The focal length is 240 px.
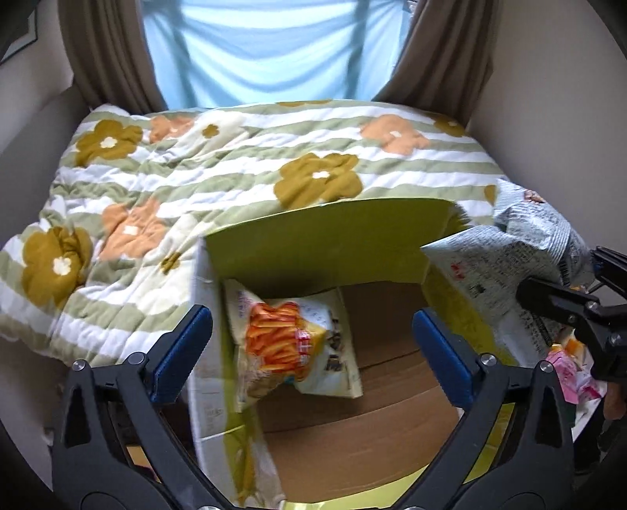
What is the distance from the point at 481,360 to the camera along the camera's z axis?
63 mm

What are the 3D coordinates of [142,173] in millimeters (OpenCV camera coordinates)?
(-616, -246, 682)

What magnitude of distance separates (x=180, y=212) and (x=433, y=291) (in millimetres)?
668

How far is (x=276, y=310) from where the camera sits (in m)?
0.203

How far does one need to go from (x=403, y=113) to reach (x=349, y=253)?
1048 mm

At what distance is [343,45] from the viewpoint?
953 millimetres

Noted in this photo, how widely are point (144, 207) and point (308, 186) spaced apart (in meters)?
0.535

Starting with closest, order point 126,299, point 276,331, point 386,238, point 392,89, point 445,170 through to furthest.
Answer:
point 276,331, point 386,238, point 126,299, point 445,170, point 392,89

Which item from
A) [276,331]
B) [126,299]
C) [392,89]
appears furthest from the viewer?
[392,89]

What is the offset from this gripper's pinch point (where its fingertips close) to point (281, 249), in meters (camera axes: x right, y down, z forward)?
(-0.031, -0.029, 0.094)

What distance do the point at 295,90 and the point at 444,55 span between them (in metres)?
0.846

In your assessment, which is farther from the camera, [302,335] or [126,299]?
[126,299]

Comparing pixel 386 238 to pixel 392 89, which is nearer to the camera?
pixel 386 238

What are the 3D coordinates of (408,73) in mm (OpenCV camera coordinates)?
(495, -886, 966)

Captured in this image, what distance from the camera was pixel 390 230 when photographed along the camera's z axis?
0.246 metres

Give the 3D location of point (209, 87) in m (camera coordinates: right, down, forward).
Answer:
(-0.577, -0.855, 1.037)

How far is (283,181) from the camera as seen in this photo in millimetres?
714

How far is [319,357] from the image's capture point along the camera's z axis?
0.678 ft

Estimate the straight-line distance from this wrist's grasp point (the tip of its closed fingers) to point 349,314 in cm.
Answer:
16.6

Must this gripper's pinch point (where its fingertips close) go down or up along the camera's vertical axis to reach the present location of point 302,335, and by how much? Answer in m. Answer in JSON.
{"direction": "down", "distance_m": 0.042}

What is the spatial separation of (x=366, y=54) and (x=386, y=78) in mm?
185

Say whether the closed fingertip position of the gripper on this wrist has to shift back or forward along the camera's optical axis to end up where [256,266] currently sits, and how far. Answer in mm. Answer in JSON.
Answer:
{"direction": "forward", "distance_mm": 95}

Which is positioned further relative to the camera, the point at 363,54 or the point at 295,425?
the point at 363,54

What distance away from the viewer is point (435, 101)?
1099mm

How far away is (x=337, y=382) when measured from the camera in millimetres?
211

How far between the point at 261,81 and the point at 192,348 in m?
1.318

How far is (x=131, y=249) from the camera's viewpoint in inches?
21.05
